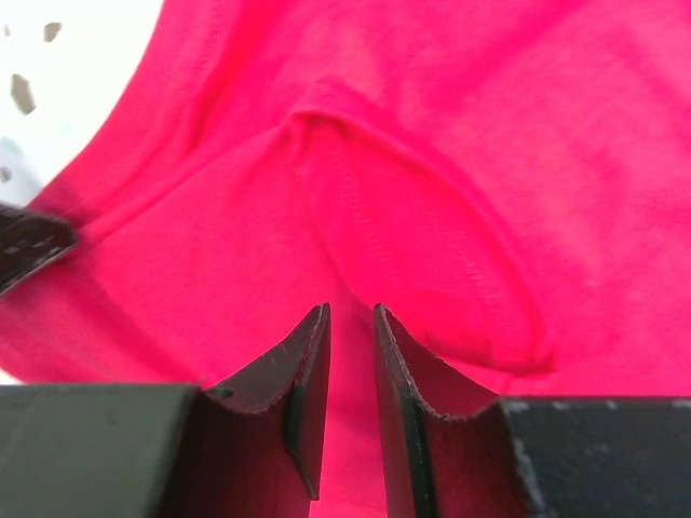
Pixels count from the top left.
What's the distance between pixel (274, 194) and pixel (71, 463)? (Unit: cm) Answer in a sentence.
That's roughly 14.9 cm.
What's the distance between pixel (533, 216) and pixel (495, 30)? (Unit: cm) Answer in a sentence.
That's roughly 7.1 cm.
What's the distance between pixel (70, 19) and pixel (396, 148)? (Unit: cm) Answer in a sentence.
That's roughly 16.7 cm.
